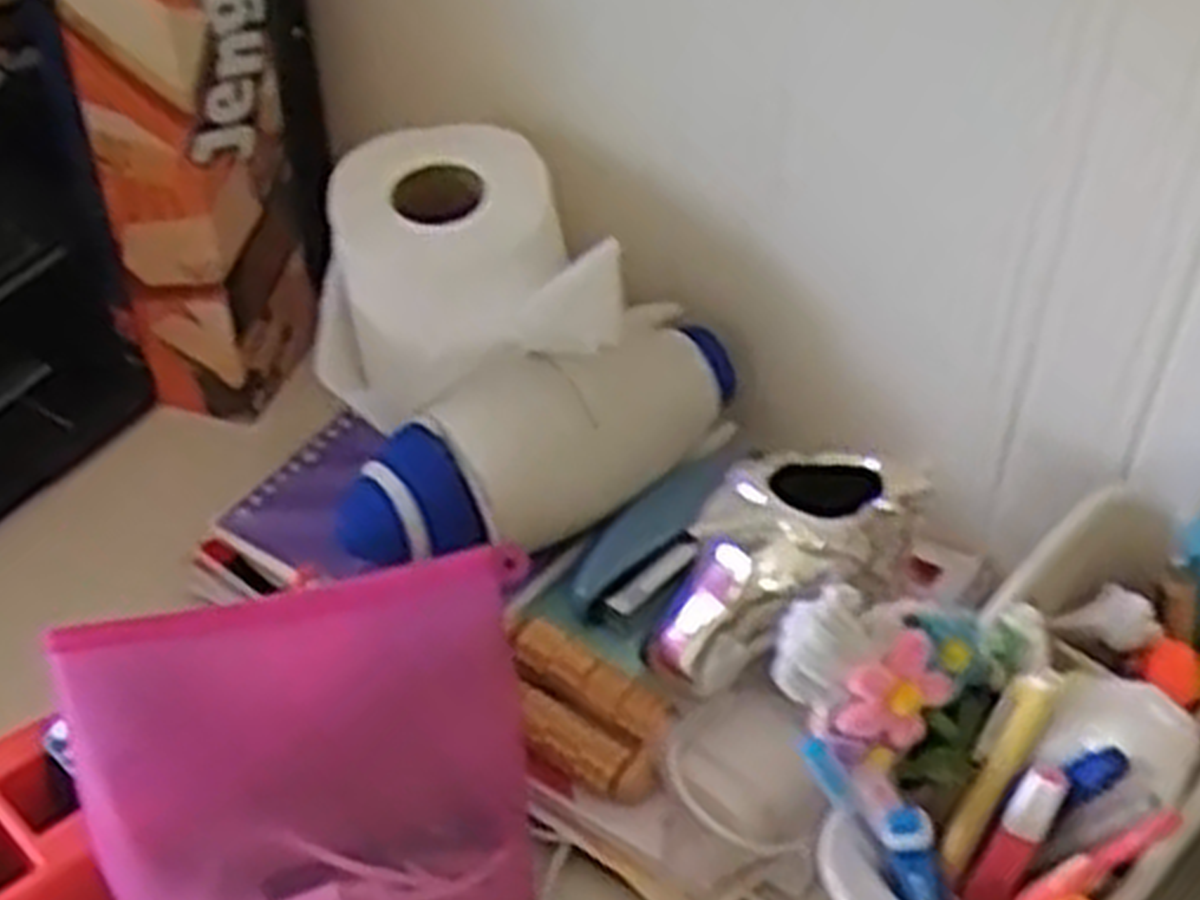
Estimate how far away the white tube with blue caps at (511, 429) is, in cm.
72.5
